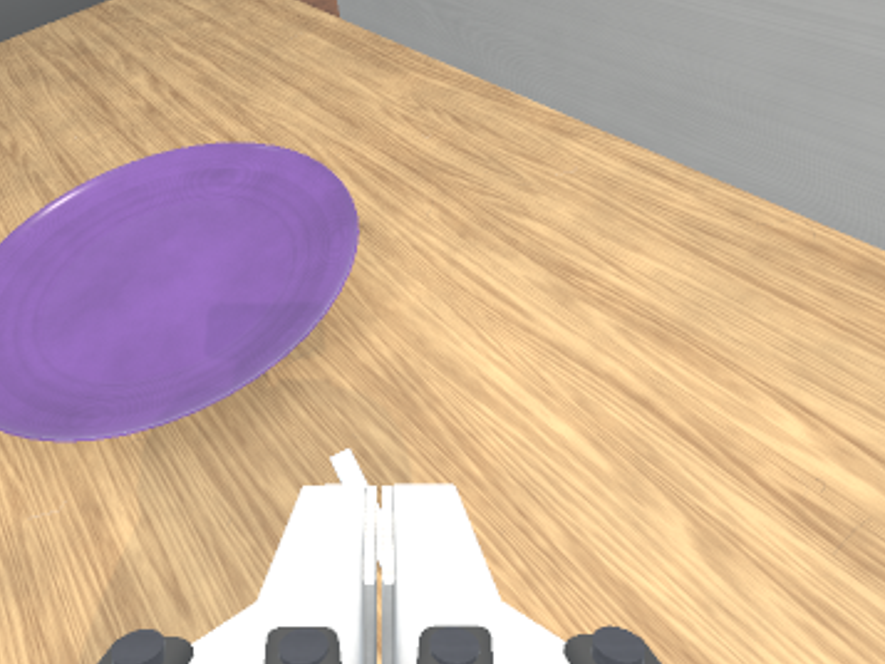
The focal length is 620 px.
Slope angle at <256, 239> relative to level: 0°
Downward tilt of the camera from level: 50°
